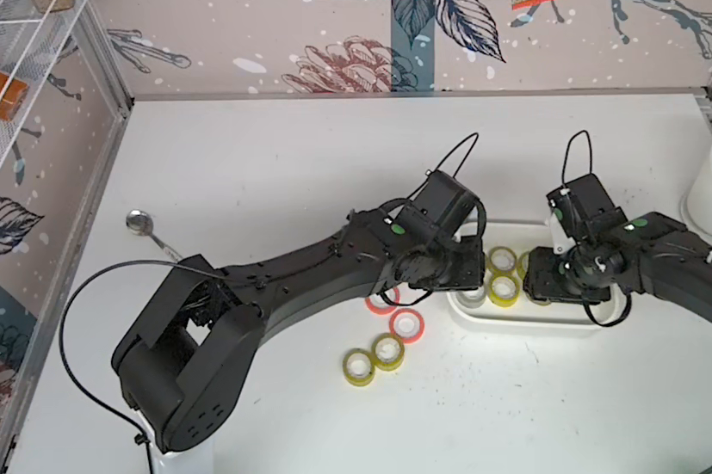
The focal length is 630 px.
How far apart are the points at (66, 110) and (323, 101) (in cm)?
46.6
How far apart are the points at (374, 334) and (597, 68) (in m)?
0.69
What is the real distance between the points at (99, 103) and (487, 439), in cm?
93.1
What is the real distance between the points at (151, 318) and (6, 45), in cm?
56.4
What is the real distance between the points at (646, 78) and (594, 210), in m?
0.64
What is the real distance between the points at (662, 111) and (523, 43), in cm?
29.8
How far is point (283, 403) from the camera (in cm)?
86.0
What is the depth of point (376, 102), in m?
1.27
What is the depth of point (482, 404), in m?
0.85
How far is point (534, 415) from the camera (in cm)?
84.8
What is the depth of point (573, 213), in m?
0.73
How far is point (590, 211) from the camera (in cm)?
71.5
